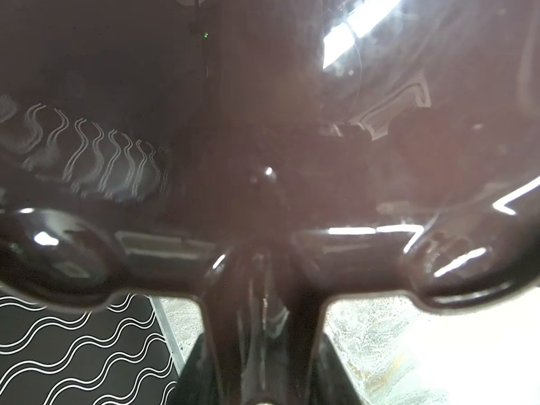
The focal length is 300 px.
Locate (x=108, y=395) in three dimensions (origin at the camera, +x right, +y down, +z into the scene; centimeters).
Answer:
(-23.2, 25.7, 45.2)

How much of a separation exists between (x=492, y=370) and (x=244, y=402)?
39.0cm

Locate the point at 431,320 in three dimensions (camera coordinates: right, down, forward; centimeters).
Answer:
(18.8, 12.7, 36.3)

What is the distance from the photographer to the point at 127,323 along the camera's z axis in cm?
53.1

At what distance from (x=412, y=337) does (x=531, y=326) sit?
116 millimetres

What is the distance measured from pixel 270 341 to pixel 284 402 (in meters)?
0.025

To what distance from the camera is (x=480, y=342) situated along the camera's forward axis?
0.345m

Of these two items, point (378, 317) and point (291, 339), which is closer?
point (291, 339)

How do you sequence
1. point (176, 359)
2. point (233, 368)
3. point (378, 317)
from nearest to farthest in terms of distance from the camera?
point (233, 368)
point (378, 317)
point (176, 359)

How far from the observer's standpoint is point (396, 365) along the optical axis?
14.92 inches

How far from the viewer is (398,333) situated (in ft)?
1.238

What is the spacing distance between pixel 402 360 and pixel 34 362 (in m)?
0.460

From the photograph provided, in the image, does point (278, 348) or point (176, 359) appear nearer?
point (278, 348)

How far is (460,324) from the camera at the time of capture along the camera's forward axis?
35.2 centimetres

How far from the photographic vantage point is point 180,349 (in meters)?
0.508

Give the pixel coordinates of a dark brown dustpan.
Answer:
[263,65]

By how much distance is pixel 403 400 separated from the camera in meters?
0.376

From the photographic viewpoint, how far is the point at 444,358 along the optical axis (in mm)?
359
